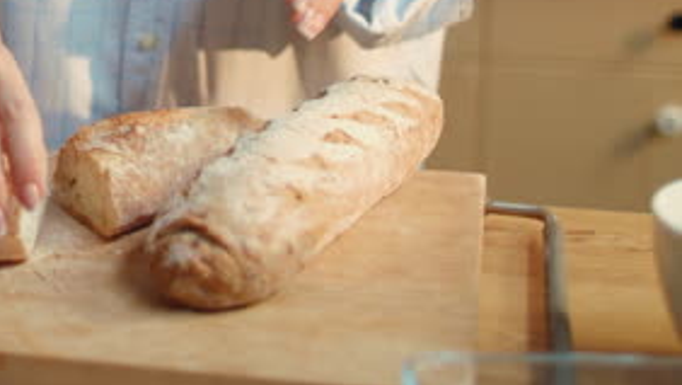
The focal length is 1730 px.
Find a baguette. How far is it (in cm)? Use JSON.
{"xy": [289, 192], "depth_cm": 99.4}
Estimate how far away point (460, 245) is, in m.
1.023
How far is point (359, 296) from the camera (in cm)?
96.2
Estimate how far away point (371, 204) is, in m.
1.057
